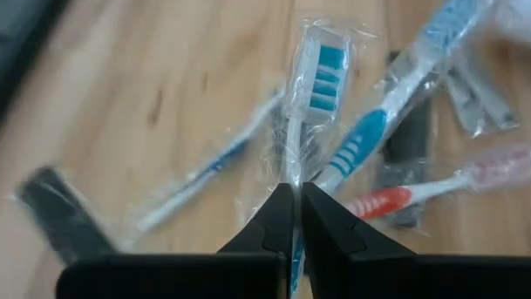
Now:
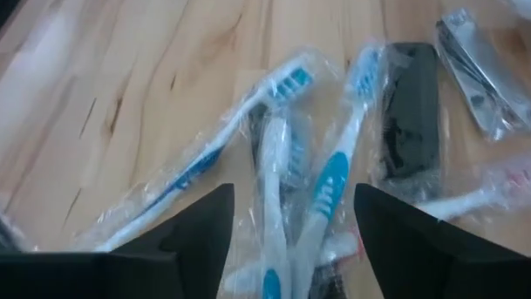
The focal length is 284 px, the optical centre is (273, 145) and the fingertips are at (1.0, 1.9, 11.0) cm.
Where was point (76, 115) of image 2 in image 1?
[123, 107]
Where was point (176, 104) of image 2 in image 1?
[209, 102]
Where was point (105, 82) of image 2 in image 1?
[148, 78]
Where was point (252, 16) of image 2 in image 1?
[274, 22]
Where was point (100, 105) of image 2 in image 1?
[144, 98]
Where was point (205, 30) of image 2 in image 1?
[232, 34]
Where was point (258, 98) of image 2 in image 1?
[280, 97]
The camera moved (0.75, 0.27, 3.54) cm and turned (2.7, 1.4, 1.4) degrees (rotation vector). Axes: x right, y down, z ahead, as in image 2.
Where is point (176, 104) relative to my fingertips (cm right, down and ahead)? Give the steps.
In image 1: (209, 102)
Lens distortion: small
Corrected for the turn = (209, 102) rotated by (-2.7, -1.4, -1.4) degrees = (201, 117)
Shift in x = 201 − 176 = 25 px
Pixels from centre = 201 − 273 = -72 px
Depth = (focal length × move right − pixels from centre × move ahead) ÷ shift = (284 × 0.75 − (-72) × 3.54) ÷ 25 = (213 − (-254.88)) ÷ 25 = 467.88 ÷ 25 = 18.7 cm
Right of the camera = (x − centre x) × depth ÷ focal length = (176 − 273) × 18.7 ÷ 284 = -6.4 cm
Down from the camera = (y − centre y) × depth ÷ focal length = (104 − 145) × 18.7 ÷ 284 = -2.7 cm
Offset = (right, down, depth) − fingertips = (-6.4, -2.7, 18.7) − (1.0, 1.9, 11.0) = (-7.4, -4.6, 7.7) cm
Would closing now pinch that exact spot? no
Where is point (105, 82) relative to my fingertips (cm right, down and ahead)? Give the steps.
In image 1: (148, 78)
Lens distortion: small
Corrected for the turn = (148, 78) rotated by (-2.7, -1.4, -1.4) degrees = (139, 94)
Shift in x = 139 − 105 = 34 px
Pixels from centre = 139 − 273 = -134 px
Depth = (focal length × move right − pixels from centre × move ahead) ÷ shift = (284 × 0.75 − (-134) × 3.54) ÷ 34 = (213 − (-474.36)) ÷ 34 = 687.36 ÷ 34 = 20.2 cm
Right of the camera ≈ -12.1 cm
Down from the camera ≈ -4.6 cm
Offset = (right, down, depth) − fingertips = (-12.1, -4.6, 20.2) − (1.0, 1.9, 11.0) = (-13.1, -6.5, 9.2) cm
Would closing now pinch that exact spot? no
